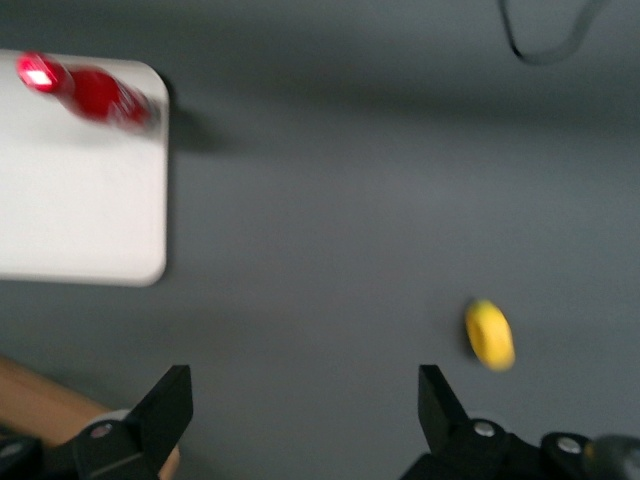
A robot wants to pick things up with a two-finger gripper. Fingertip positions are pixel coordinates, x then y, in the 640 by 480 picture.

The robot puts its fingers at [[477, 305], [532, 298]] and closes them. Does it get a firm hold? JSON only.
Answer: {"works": false, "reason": "slips"}

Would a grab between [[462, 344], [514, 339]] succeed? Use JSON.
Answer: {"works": true}

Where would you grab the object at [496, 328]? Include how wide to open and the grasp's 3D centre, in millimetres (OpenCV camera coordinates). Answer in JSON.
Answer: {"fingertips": [[461, 328], [514, 340]], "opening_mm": 80, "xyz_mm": [223, 128, 523]}

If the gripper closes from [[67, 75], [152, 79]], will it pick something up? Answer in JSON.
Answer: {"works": false, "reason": "finger_hits_object"}

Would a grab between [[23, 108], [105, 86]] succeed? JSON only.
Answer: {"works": true}

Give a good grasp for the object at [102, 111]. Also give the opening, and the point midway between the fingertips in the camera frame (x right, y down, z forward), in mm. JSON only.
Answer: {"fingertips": [[42, 104], [84, 65]], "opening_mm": 52, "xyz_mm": [-230, -137, 335]}

